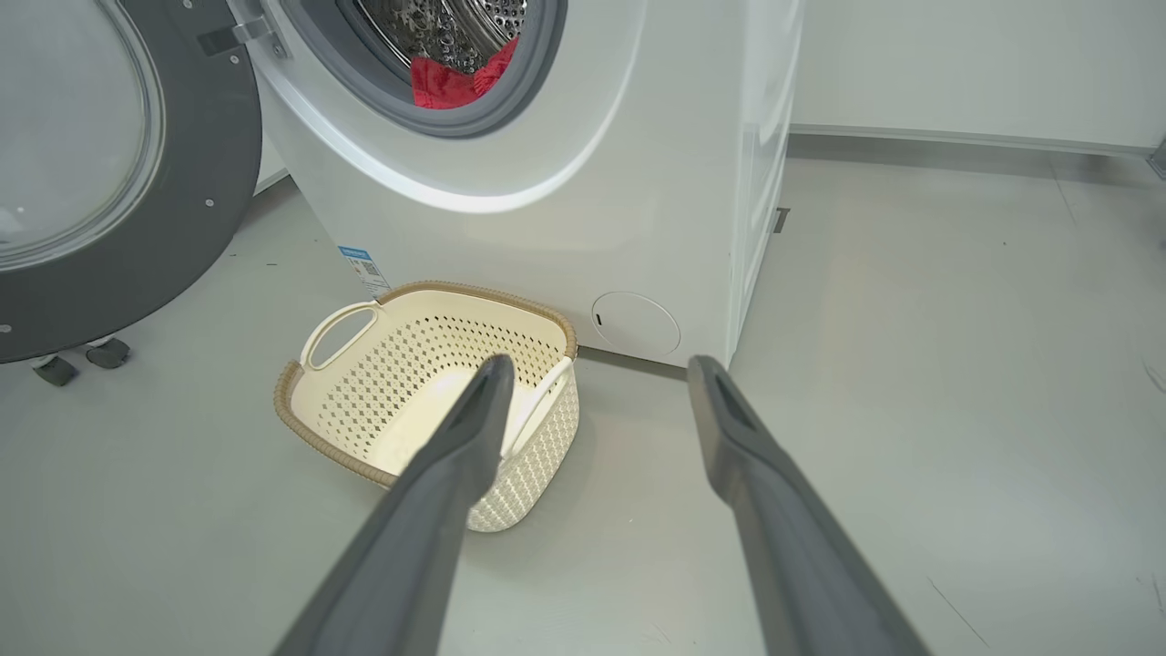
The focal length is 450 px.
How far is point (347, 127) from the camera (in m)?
0.491
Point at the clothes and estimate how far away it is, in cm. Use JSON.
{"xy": [451, 83], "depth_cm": 47.1}
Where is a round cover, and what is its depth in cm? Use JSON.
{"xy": [637, 322], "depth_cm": 49.2}
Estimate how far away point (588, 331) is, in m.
0.533
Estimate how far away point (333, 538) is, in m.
0.451
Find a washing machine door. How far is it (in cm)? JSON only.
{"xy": [210, 183], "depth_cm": 42.7}
